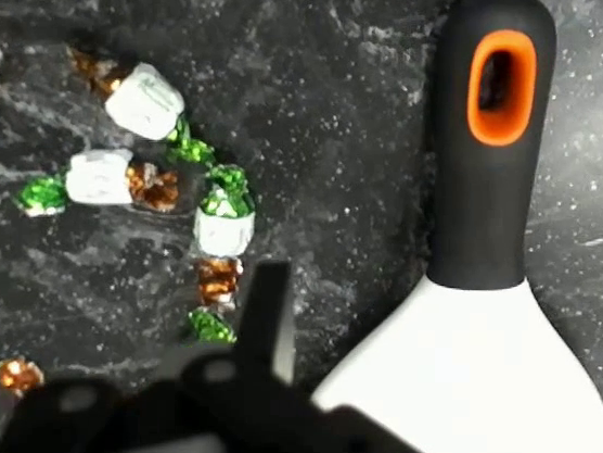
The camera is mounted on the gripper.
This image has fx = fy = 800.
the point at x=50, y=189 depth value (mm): 292
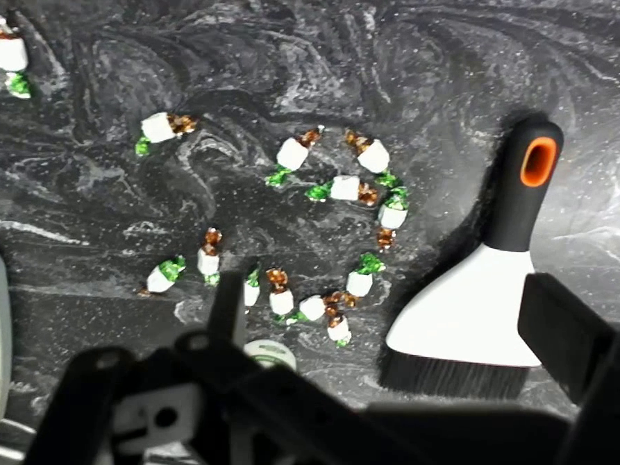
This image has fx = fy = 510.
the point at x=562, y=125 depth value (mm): 397
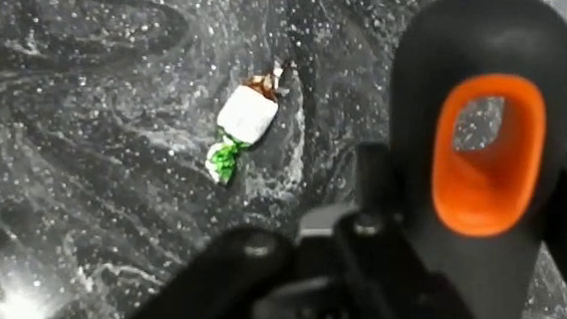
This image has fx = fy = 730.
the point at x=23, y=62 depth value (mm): 353
